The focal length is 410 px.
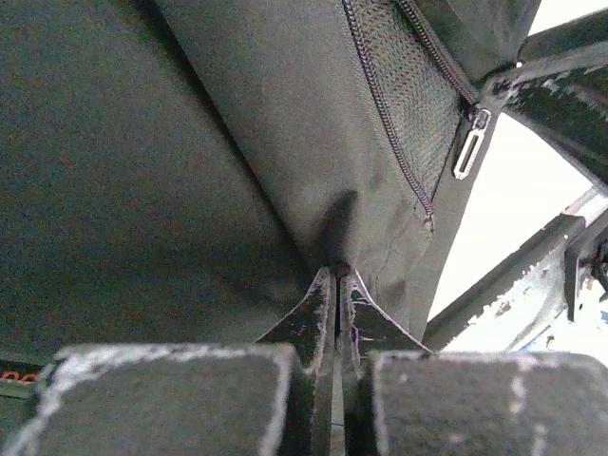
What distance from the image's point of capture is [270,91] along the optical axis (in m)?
0.122

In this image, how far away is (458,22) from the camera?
0.528ft

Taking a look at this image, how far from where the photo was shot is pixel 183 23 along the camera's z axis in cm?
10.9

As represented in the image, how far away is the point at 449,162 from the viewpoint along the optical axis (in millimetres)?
189

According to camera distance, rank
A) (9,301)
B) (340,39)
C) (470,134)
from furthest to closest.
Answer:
1. (470,134)
2. (340,39)
3. (9,301)

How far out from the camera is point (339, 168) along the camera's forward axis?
14.4 cm

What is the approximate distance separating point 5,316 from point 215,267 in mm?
53

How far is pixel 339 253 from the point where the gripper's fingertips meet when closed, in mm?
9

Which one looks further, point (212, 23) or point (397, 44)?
point (397, 44)

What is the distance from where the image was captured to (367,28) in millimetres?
142

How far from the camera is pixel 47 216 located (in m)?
0.108

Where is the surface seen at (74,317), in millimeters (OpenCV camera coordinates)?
(-61, 24, 115)

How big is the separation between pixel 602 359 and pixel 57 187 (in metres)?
0.499

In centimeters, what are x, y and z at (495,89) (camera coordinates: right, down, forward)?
(8.1, -5.8, 16.5)

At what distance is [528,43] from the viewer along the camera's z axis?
0.179 m

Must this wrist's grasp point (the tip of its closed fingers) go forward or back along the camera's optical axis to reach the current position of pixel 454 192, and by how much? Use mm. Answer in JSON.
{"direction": "forward", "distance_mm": 48}

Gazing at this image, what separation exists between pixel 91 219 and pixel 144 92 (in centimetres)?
3.6

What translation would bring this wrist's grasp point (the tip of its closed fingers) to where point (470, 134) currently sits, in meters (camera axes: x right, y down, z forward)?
(0.066, -0.062, 0.037)

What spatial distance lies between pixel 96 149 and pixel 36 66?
22 millimetres

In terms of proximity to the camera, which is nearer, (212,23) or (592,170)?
(212,23)

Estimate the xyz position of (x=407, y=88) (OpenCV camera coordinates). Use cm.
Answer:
(4.1, -5.6, 16.0)

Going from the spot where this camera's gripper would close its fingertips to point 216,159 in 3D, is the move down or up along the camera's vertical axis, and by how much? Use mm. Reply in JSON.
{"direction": "up", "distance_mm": 39}

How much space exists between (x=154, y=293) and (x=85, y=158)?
0.042 m

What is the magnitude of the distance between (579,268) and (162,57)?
0.308 metres

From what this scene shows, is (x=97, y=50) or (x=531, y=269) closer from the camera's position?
(x=97, y=50)

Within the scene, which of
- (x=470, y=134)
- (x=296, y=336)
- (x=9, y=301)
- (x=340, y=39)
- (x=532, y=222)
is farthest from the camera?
(x=532, y=222)

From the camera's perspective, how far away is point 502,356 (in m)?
0.033
